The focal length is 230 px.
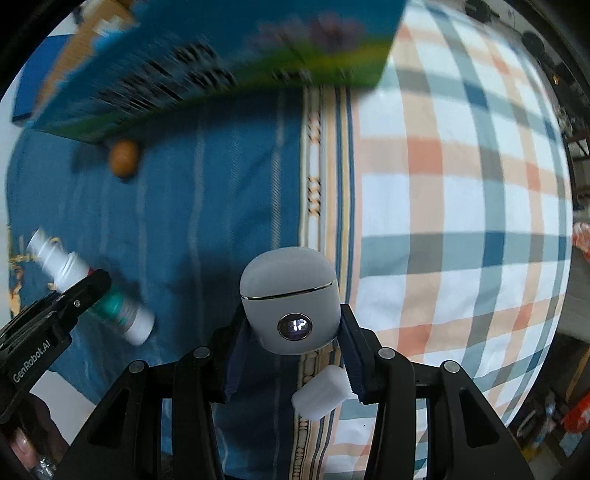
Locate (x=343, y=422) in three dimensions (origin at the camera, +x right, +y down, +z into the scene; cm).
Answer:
(4.8, 16.6, 17.0)

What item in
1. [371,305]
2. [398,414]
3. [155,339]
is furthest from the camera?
[155,339]

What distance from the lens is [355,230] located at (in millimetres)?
154

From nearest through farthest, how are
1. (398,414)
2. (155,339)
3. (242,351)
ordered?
(398,414), (242,351), (155,339)

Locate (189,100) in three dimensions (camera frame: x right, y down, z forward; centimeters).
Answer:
(-9.1, -13.1, 15.2)

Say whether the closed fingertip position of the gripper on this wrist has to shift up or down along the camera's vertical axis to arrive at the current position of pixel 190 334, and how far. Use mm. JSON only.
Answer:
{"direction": "down", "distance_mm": 38}

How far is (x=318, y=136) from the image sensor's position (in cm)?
15.1

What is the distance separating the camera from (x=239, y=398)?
0.180 metres

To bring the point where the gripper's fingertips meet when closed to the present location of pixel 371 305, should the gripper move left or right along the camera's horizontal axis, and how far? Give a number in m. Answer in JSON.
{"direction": "right", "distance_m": 0.057}

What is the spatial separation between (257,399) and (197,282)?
121 millimetres

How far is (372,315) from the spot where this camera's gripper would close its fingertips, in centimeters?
6.7

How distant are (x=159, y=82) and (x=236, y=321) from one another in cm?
18.1

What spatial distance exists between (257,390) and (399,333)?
13.3 cm

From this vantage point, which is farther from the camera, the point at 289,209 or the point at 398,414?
the point at 289,209

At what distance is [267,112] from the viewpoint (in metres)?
0.153

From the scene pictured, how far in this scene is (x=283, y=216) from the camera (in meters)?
0.159

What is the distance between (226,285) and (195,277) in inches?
1.09

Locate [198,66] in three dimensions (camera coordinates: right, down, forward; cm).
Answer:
(-6.6, -12.9, 10.9)

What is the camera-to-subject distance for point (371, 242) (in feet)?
0.505

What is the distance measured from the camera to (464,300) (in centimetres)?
14.7

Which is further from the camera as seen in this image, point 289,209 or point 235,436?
point 235,436

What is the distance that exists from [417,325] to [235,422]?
0.203m

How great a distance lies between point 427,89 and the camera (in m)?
0.133

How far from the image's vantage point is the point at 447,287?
0.488 feet

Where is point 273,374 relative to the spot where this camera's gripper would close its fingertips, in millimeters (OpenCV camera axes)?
(-18, 69, 44)

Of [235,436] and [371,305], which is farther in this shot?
[235,436]

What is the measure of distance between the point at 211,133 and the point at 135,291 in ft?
0.539
